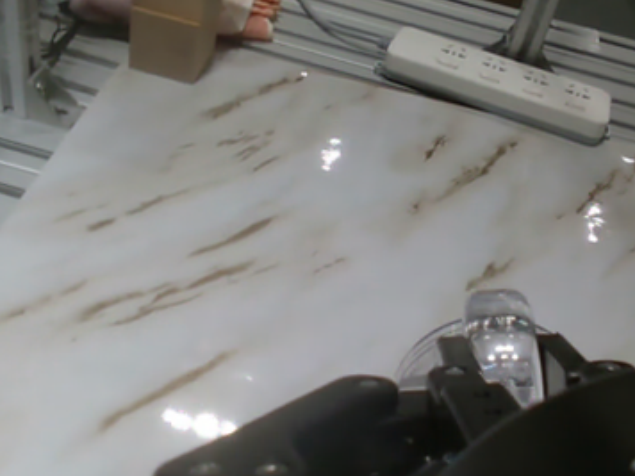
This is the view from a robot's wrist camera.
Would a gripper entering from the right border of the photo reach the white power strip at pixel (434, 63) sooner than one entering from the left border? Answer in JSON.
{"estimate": "yes"}
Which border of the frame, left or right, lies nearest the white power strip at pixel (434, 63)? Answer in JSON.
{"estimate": "right"}
